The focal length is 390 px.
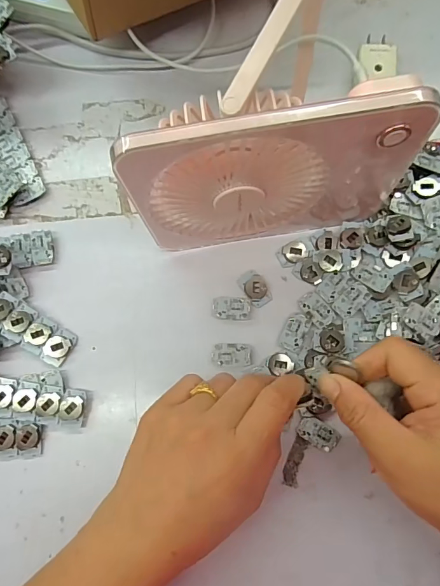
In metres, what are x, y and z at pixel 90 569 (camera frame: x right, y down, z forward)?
(-0.071, 0.153, 0.201)

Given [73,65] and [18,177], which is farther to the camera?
[73,65]

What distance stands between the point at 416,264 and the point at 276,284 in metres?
0.109

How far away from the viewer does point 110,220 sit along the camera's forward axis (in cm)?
34.6

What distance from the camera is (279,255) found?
1.064 ft

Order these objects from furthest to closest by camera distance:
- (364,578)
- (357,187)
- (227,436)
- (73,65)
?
(73,65) → (357,187) → (364,578) → (227,436)

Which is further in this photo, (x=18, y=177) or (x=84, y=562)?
(x=18, y=177)

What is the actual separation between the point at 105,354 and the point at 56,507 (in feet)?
0.402

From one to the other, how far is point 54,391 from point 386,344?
24.3 cm

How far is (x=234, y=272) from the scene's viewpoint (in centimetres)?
32.4

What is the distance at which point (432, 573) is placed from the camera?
252mm

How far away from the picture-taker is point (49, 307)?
0.326m

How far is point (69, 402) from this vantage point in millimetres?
297

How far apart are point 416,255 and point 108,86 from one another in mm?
308

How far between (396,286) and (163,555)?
247 millimetres

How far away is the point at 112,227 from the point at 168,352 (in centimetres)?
12.0

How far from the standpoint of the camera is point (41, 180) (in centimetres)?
35.5

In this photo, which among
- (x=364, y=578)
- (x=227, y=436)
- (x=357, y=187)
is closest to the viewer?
(x=227, y=436)

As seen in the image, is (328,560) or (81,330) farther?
(81,330)

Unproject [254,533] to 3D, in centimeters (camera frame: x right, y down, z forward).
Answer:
(2.5, 18.1, 27.4)

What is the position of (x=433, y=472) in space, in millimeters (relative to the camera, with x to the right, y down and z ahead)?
(112, 95, 192)

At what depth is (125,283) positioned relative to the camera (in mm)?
329

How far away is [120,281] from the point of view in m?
0.330
